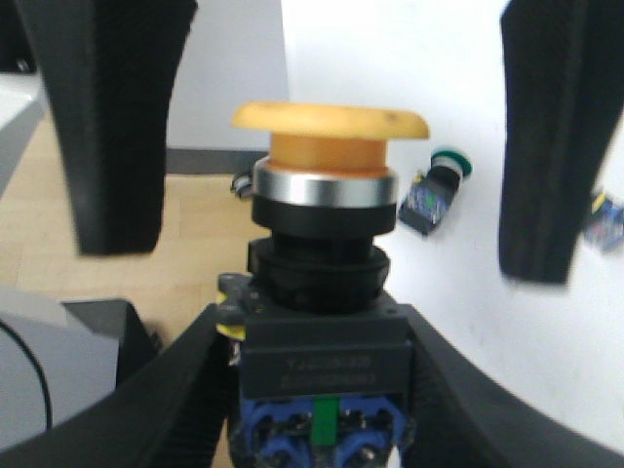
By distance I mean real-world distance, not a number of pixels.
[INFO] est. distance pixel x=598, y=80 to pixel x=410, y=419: 63 mm.
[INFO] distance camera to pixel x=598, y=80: 79 mm.
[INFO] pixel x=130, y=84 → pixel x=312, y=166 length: 35 mm.
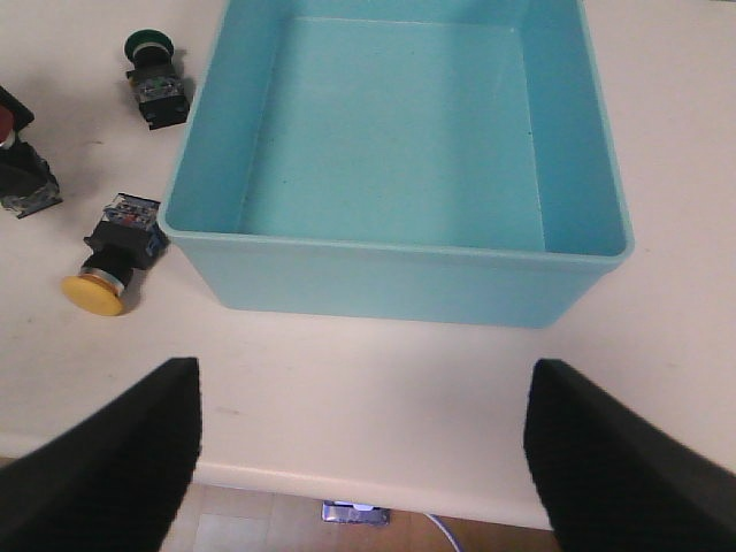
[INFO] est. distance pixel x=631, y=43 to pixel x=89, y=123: 472 mm.
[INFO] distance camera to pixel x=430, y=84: 478 mm.
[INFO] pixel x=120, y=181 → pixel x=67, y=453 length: 392 mm.
